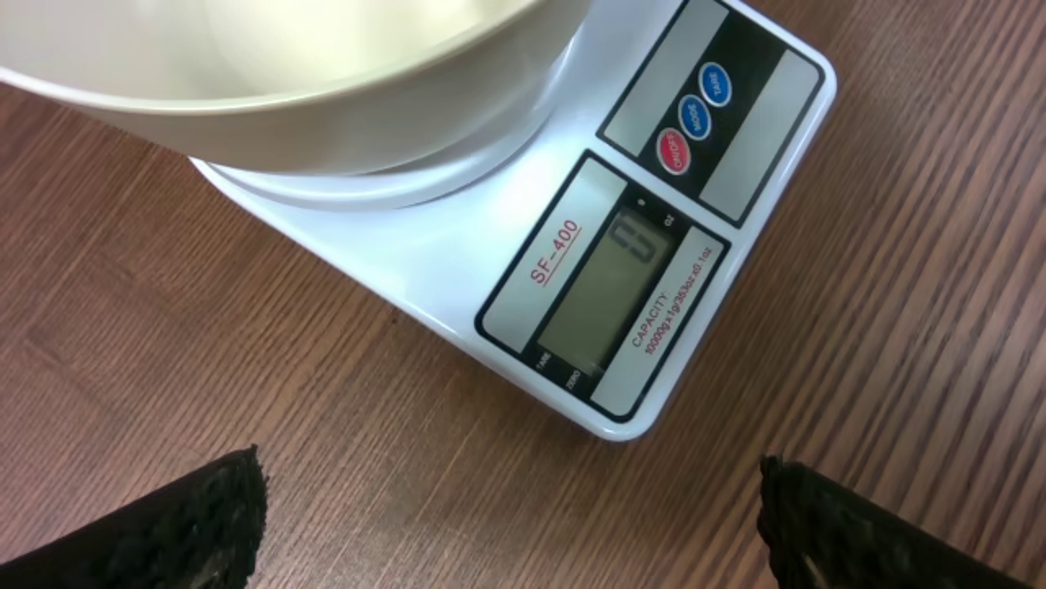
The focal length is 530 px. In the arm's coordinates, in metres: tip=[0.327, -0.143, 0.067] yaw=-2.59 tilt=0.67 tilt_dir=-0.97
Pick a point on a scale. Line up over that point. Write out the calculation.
Scale: pixel (564, 267)
Spot straight below the gripper: (530, 450)
Error right in the picture ≈ 0.011 m
Error up in the picture ≈ 0.056 m
Picture right, in the arm's axes = (cos(yaw), sin(yaw)) = (cos(-2.59), sin(-2.59)) = (-0.852, -0.524)
Picture up, in the arm's axes = (-sin(yaw), cos(yaw)) = (0.524, -0.852)
Move = error right · picture right + error up · picture up = 0.011 · (-0.852, -0.524) + 0.056 · (0.524, -0.852) = (0.020, -0.053) m
Target = tip + move = (0.327, -0.143) + (0.020, -0.053) = (0.347, -0.196) m
Length of the move = √(0.020² + (-0.053)²) = 0.057 m
Lined up before the move (within 0.02 m)? 0.057 ≥ 0.02, so no
